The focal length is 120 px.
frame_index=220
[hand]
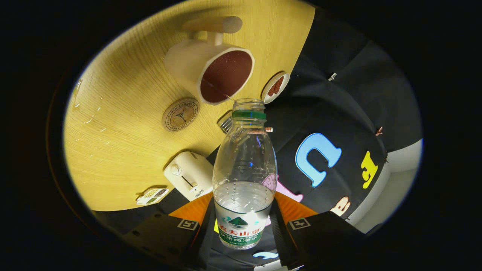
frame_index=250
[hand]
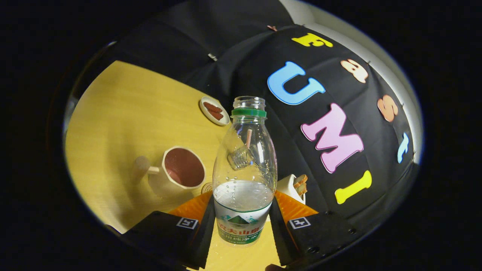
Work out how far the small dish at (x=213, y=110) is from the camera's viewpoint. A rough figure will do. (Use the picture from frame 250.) Approximately 65 centimeters.
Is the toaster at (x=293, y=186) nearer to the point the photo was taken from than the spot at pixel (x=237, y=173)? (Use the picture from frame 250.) No.
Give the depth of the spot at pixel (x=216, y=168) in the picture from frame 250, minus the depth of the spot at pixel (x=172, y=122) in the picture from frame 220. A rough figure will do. -13 centimeters.
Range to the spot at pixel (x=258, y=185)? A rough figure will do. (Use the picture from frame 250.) Approximately 10 centimeters.
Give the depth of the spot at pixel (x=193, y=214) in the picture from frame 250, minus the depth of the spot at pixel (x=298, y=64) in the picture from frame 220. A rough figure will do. -68 centimeters.
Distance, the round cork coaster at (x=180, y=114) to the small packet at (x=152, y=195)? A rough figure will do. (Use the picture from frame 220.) Approximately 39 centimeters.
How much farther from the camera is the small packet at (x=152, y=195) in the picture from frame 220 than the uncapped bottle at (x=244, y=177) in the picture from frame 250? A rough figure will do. 24 centimeters.
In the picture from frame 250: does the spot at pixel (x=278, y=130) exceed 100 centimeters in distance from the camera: No.
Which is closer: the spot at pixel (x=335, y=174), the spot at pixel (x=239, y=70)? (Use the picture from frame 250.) The spot at pixel (x=335, y=174).
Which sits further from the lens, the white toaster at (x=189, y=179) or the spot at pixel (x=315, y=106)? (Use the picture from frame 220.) The spot at pixel (x=315, y=106).
